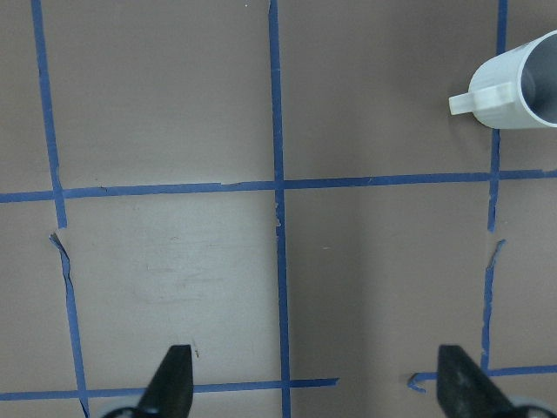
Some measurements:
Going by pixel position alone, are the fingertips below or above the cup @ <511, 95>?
The fingertips appear below the cup @ <511, 95> in the image.
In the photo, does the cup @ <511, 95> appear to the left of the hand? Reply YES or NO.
NO
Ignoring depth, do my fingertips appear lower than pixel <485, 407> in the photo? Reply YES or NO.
NO.
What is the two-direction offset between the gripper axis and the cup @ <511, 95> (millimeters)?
Aligning the claw with the cup @ <511, 95> in the gripper frame takes 187mm right and 137mm up.
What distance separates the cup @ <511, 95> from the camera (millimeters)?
The estimated depth of the cup @ <511, 95> from the camera is 347mm.
